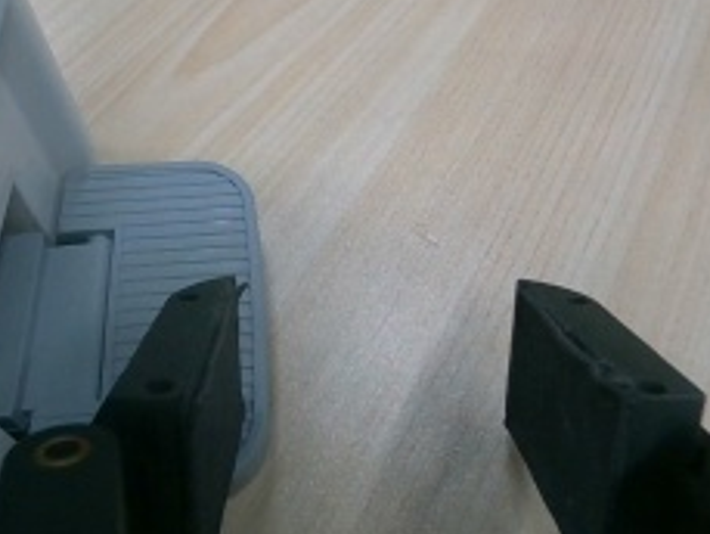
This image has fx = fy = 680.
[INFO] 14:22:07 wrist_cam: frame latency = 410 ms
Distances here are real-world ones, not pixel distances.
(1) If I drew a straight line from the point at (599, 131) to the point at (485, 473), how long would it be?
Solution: 0.089 metres
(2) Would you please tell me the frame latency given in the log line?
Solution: It is 410 ms.
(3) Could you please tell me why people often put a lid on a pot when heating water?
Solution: A lid keeps the heat in, so the water boils sooner.
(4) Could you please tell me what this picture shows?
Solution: It shows two dark gripper fingers over a light wood-grain surface, with a ribbed grey-blue plastic object partly in view on the left.
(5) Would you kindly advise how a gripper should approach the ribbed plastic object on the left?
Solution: Please approach it slowly and grip it gently by a solid edge, so that it doesn't get knocked or scraped.
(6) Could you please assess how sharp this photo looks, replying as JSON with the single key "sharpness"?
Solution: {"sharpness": "somewhat soft and blurry"}
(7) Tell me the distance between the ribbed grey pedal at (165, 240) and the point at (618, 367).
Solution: 0.087 metres
